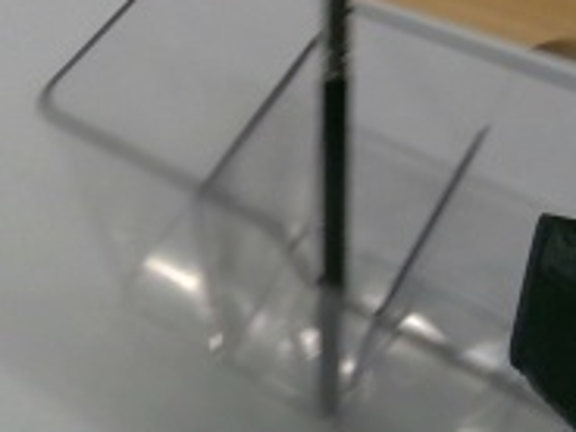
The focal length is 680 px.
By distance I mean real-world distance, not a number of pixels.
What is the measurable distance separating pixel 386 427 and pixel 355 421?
11 millimetres

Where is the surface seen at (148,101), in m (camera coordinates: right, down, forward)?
(-0.038, -0.031, 0.182)

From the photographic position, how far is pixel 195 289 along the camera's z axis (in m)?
0.186

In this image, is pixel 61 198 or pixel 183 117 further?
pixel 61 198

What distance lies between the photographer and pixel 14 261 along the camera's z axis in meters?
0.235

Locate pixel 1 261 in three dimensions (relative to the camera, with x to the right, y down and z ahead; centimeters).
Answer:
(-10.4, 1.7, 23.5)

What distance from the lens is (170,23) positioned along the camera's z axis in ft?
0.581

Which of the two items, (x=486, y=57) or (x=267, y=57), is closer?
(x=486, y=57)

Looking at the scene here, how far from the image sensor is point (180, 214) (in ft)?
0.487

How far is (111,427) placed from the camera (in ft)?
0.677

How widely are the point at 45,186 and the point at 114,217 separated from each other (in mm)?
94

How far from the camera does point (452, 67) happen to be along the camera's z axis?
16.5cm

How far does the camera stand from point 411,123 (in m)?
0.181

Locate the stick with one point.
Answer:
(336, 123)

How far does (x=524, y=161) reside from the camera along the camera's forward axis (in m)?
0.174

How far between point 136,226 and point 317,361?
0.057m

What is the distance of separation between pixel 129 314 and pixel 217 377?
0.121 feet

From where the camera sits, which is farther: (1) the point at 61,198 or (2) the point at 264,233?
(1) the point at 61,198

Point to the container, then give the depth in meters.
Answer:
(189, 108), 0.197 meters
